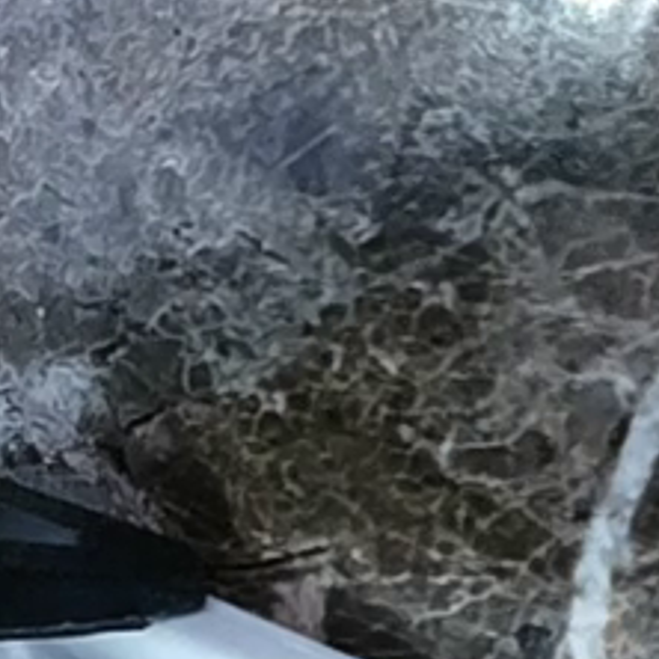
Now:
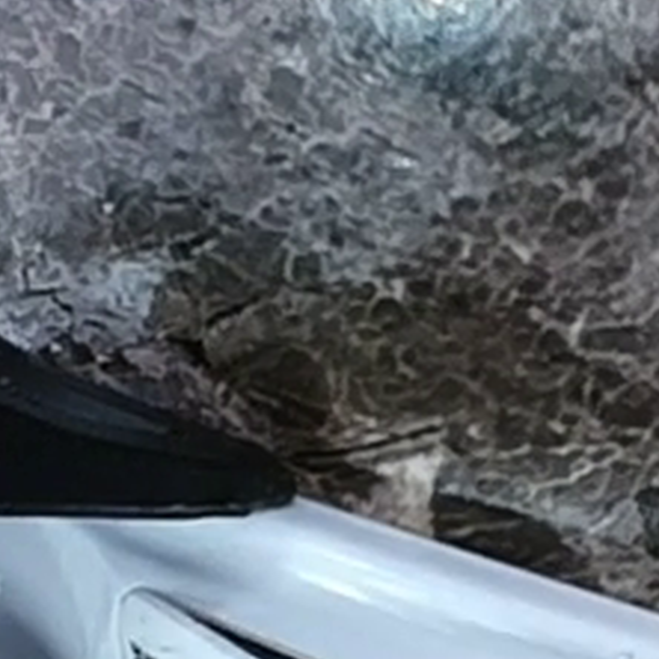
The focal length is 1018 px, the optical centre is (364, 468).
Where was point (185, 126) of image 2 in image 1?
[93, 230]
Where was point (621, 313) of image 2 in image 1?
[489, 432]
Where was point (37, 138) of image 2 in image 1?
out of view
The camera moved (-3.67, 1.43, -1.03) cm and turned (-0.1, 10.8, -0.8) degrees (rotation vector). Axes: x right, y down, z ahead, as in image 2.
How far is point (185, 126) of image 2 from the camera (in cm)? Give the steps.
Same point in image 1: (93, 230)
Lens distortion: too large to triangulate
Estimated depth ≈ 13.6 cm
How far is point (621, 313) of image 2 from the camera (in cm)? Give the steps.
Same point in image 1: (489, 432)
Lens distortion: too large to triangulate
Estimated depth ≈ 11.4 cm
